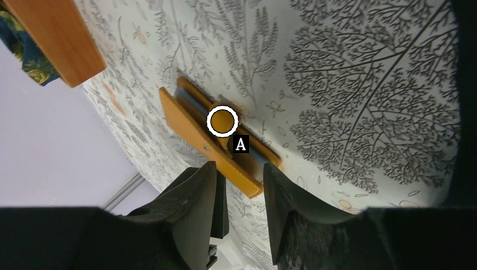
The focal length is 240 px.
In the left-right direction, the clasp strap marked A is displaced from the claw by 12 mm left.
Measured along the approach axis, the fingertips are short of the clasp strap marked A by 31 mm.
